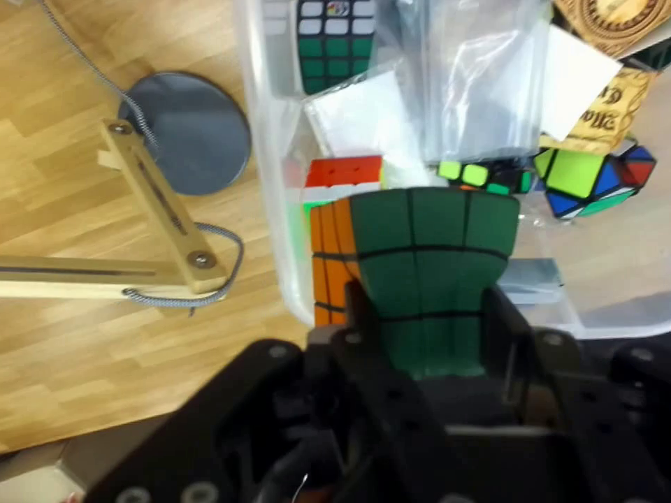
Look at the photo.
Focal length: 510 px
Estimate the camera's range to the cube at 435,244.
about 0.165 meters

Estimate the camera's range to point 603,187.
about 0.380 meters

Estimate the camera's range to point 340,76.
about 0.359 meters

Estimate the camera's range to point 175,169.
about 0.608 meters

